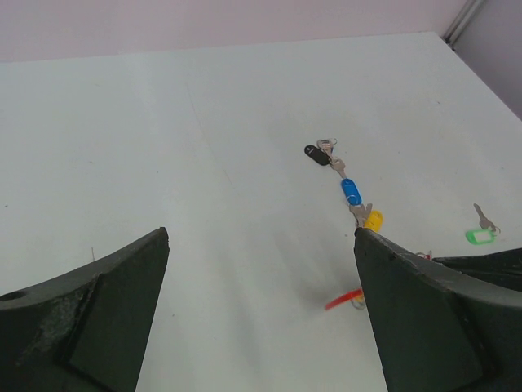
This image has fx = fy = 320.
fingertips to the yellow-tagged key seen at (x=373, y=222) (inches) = 14
